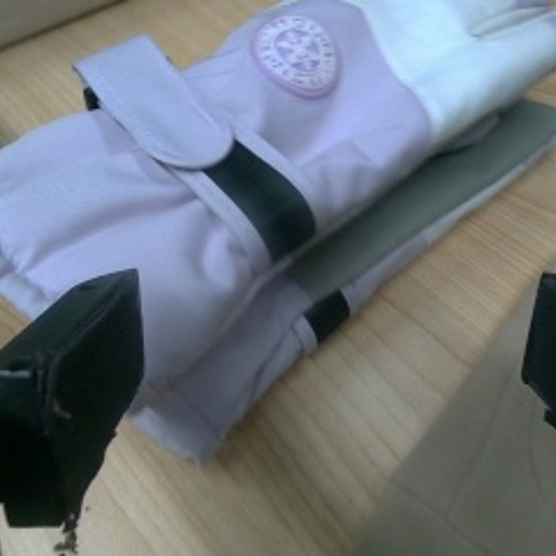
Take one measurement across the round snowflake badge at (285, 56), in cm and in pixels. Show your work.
Real size: about 2.6 cm
Edges: (255, 56), (337, 56)
Apparent size = 337 - 255 = 82 px
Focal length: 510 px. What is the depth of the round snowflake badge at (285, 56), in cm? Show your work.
Distance = focal length * real size / apparent size = 510 * 2.6 / 82 = 16.2 cm
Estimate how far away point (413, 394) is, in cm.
17.1
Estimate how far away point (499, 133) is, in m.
0.214
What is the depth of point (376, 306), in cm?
19.1
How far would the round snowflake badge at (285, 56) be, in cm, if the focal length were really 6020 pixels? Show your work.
Distance = focal length * real size / apparent size = 6020 * 2.6 / 82 = 190.9 cm
